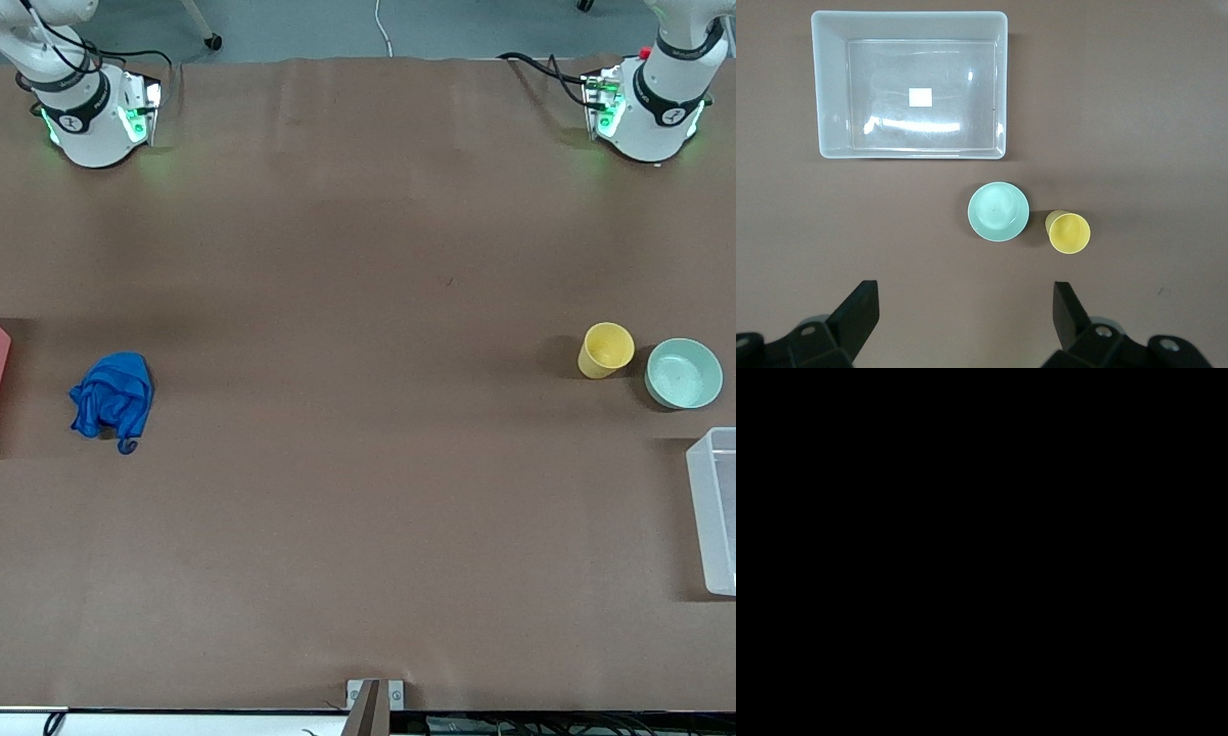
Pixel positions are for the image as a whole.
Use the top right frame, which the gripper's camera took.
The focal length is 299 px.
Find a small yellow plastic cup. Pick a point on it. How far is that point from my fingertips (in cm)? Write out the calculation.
Where the fingertips would meet: pixel (965, 299), depth ≈ 16.4 cm
Small yellow plastic cup: pixel (1068, 232), depth ≈ 60.7 cm
Forward = object depth − fingertip depth = 60.7 − 16.4 = 44.3 cm
Right of the fingertips ≈ 18.2 cm
Down from the fingertips ≈ 3.1 cm
Distance = √(forward² + right² + down²) = √(44.3² + 18.2² + 3.1²) = 48.0 cm
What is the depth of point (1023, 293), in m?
0.647
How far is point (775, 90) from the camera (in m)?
0.587
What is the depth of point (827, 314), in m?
0.650
